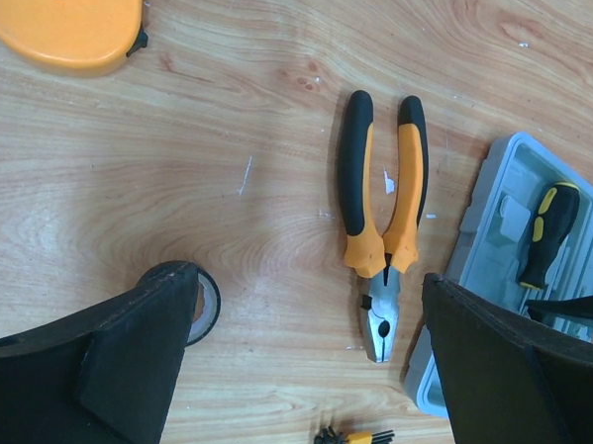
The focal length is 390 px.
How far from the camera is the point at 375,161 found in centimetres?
24.0

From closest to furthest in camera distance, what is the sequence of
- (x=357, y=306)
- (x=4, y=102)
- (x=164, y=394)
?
1. (x=164, y=394)
2. (x=4, y=102)
3. (x=357, y=306)

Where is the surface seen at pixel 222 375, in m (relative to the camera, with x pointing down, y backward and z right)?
(0.085, -0.213, -0.041)

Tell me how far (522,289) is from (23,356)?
0.313 m

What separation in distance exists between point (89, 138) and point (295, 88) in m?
0.107

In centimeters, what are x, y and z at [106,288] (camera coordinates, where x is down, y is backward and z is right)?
(3.2, -18.6, -9.1)

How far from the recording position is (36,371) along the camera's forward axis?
0.211ft

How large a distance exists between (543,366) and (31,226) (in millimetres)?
194

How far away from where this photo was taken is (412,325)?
0.263 meters

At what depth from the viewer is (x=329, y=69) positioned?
223 mm

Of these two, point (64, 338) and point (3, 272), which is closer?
point (64, 338)

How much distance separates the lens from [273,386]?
0.740 ft

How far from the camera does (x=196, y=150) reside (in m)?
0.198

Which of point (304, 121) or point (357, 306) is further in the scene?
point (357, 306)

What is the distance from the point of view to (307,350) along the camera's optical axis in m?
0.232

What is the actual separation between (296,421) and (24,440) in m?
0.194

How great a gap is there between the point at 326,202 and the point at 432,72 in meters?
0.115

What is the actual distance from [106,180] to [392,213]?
6.50 inches

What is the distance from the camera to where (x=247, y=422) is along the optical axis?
0.221 metres

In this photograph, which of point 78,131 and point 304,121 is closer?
point 78,131

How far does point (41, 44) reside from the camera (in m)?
0.152

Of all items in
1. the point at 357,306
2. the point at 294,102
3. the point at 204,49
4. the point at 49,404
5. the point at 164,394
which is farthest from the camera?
the point at 357,306

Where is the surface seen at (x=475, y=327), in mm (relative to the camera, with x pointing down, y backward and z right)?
(27, -97, 46)
